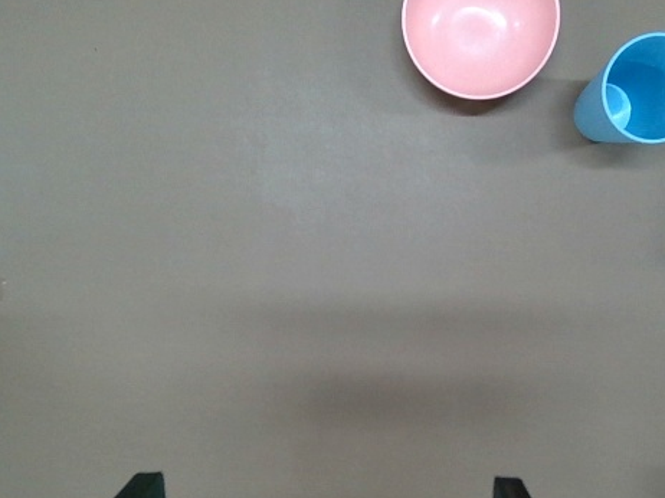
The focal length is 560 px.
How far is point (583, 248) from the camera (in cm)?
55.4
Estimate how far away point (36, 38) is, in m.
0.54
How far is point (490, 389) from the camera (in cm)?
57.4
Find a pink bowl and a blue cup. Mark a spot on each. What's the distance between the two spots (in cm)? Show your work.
Pink bowl: at (480, 9), depth ≈ 51.1 cm
Blue cup: at (647, 97), depth ≈ 50.5 cm
Gap in the image plane ≈ 17.3 cm
Depth gap = 51.1 - 50.5 = 0.6 cm
Straight-line distance = sqrt(gap in the image plane^2 + depth gap^2) = sqrt(17.3^2 + 0.6^2) = 17.3 cm
